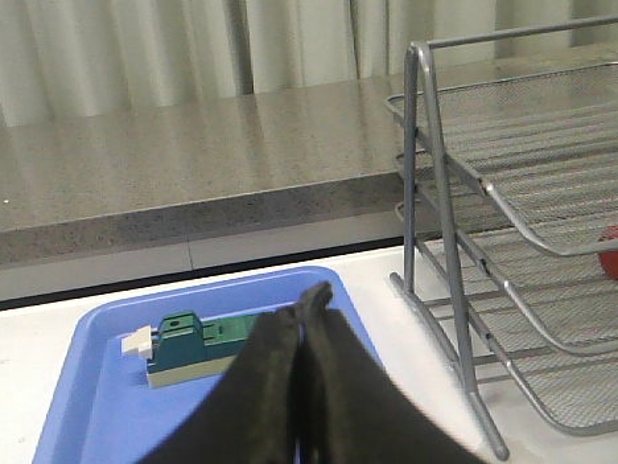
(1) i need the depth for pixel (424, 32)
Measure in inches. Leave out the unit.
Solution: 50
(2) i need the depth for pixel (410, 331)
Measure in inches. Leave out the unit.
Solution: 24
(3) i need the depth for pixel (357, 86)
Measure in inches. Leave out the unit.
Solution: 47
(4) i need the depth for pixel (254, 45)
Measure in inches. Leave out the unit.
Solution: 48
